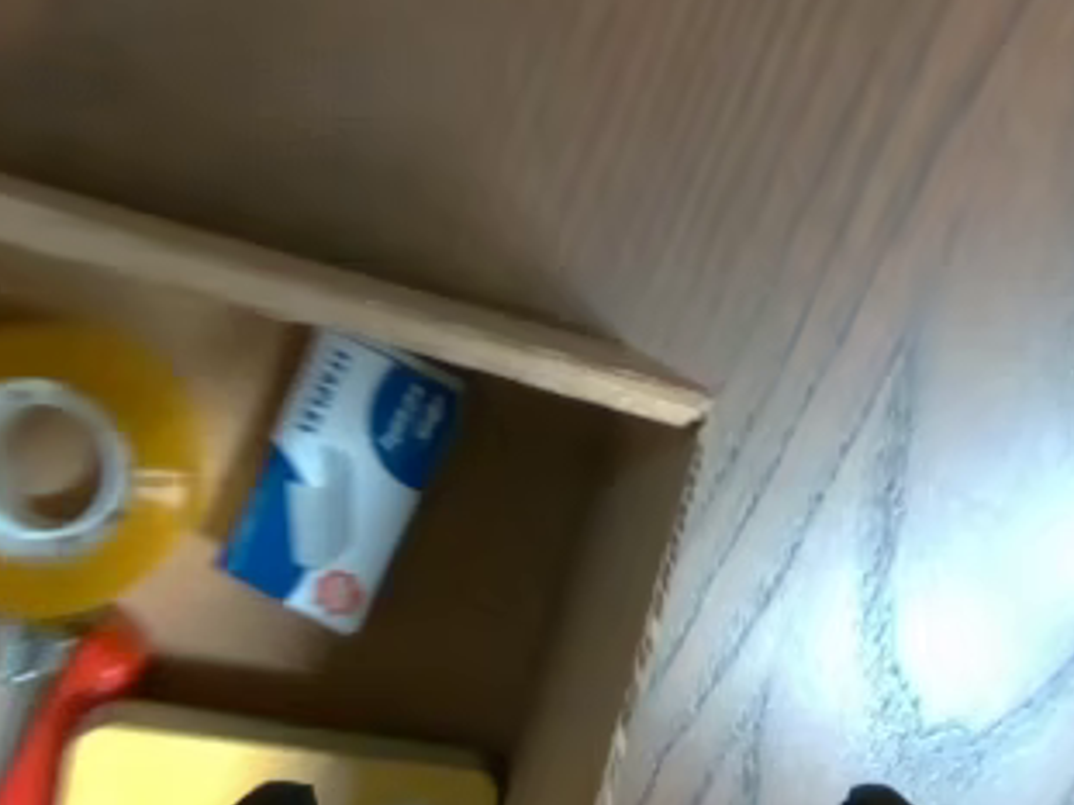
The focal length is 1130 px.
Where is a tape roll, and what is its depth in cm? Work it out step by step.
Position in the image: (43, 430)
Edge pixels: (44, 326), (44, 616)
Span in the image = 616 - 326 = 290 px
Physical span ≈ 5.5 cm
Distance from the camera = focal length * physical span / span in the image = 1130 * 5.5 / 290 = 21.4 cm
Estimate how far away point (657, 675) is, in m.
0.240
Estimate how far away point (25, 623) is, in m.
0.214
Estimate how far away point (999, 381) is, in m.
0.235
